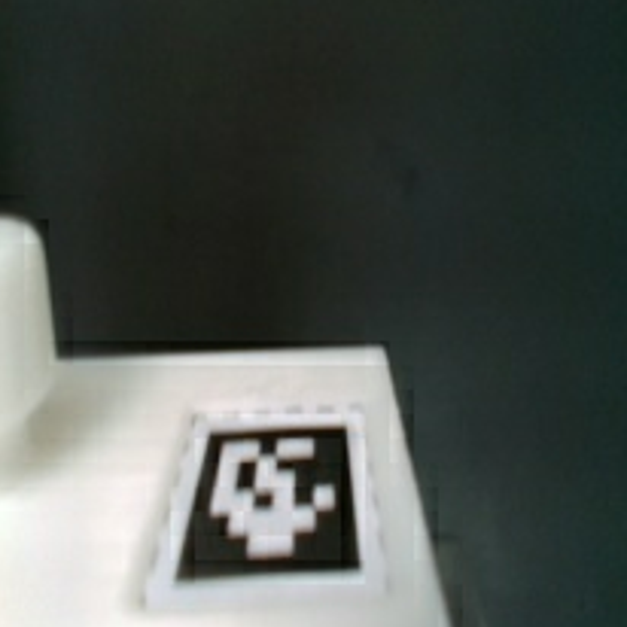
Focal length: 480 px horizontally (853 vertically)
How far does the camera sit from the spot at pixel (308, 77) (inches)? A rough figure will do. 5 inches.
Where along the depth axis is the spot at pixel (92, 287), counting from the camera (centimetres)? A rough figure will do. 13 centimetres.
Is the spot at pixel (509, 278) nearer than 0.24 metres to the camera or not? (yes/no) Yes.
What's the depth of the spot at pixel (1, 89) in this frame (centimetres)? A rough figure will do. 12 centimetres.
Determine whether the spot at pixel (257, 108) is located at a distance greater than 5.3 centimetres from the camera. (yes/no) Yes.
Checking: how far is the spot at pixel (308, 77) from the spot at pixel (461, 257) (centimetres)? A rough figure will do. 5 centimetres.
